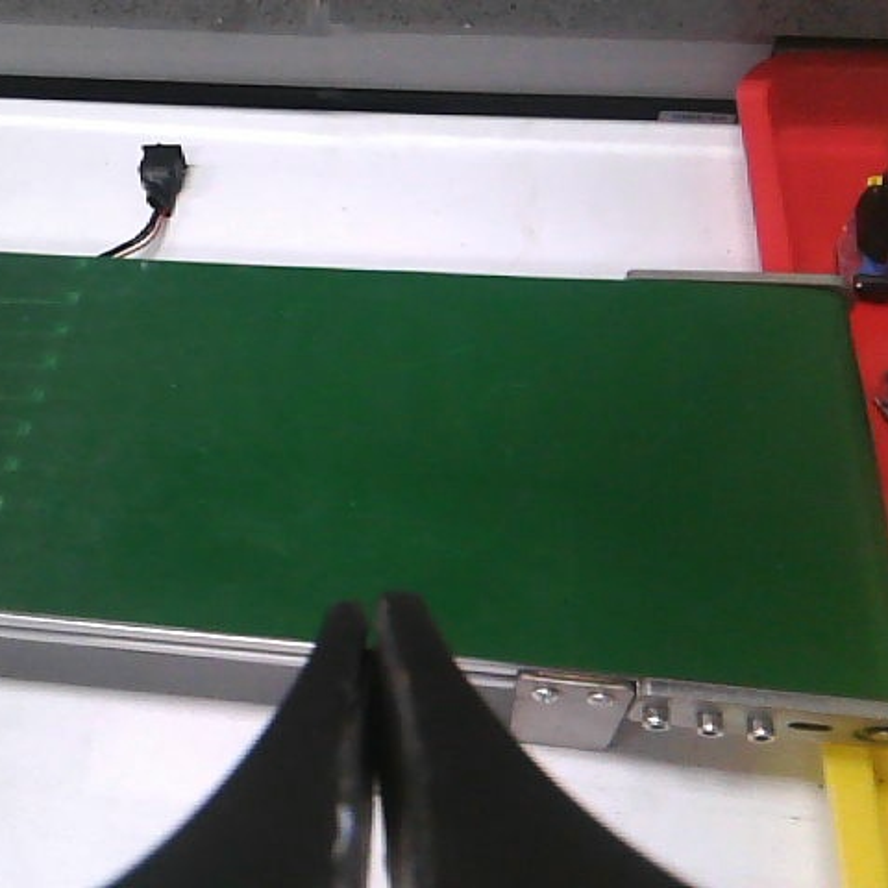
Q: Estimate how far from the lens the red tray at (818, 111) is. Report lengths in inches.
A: Roughly 18.0 in
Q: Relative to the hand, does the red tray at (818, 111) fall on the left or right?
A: Right
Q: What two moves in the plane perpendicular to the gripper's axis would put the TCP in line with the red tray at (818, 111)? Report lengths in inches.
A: Right: 8.6 in, up: 2.2 in
